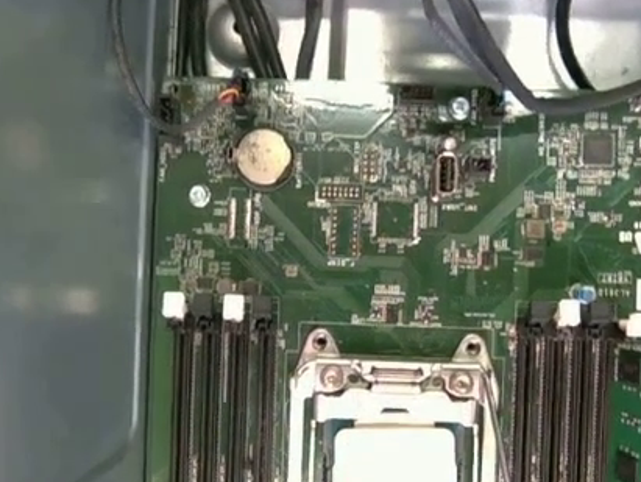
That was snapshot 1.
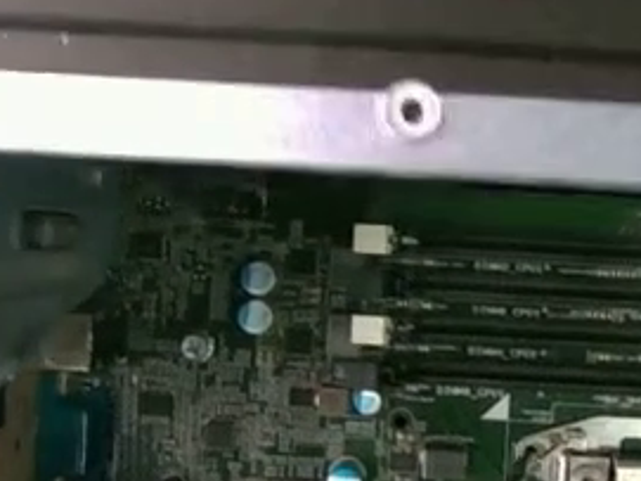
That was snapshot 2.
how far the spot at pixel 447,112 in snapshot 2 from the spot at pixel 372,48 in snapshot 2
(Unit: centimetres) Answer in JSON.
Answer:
{"estimate_cm": 0.8}
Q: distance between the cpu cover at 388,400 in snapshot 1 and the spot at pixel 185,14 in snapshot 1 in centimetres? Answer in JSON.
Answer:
{"estimate_cm": 16.9}
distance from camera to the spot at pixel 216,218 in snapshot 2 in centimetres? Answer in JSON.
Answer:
{"estimate_cm": 22.8}
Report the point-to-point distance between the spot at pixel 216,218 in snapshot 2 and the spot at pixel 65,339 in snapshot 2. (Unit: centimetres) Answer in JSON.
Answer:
{"estimate_cm": 4.5}
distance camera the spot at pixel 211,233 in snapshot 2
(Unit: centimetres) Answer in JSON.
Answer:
{"estimate_cm": 22.8}
